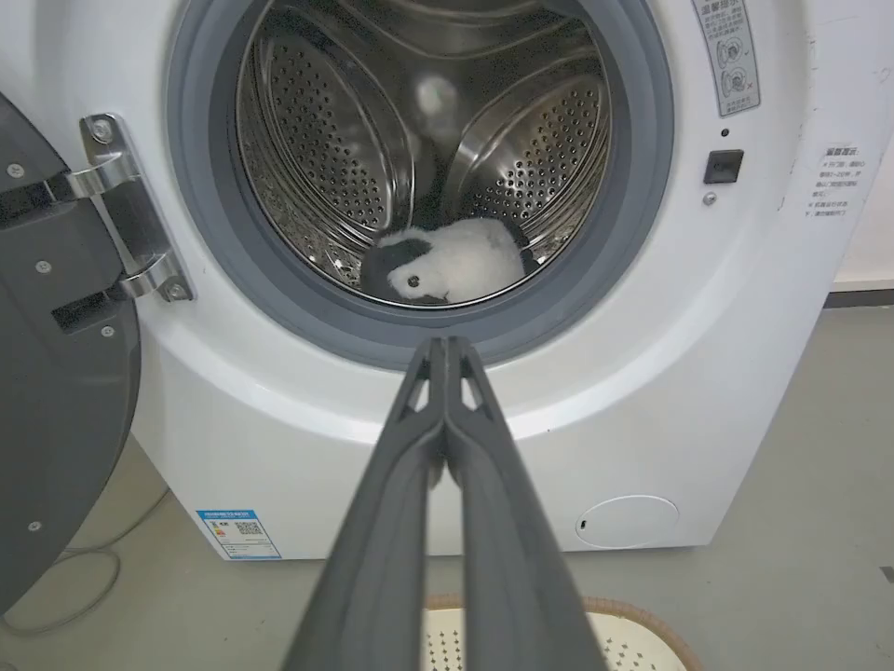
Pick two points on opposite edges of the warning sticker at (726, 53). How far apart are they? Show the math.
Real span ≈ 2.7 cm
Endpoints: (710, 58), (753, 47)
Span in the image = √((753 − 710)² + (58 − 47)²) = 44 px
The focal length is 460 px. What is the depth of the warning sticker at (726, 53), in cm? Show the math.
Distance from the camera = focal length × real span ÷ span in the image = 460 × 2.7 ÷ 44 = 28.2 cm
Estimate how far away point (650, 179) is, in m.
0.309
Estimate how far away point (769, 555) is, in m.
0.555
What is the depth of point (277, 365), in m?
0.416
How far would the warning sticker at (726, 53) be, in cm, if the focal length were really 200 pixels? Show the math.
Distance from the camera = focal length × real span ÷ span in the image = 200 × 2.7 ÷ 44 = 12.3 cm
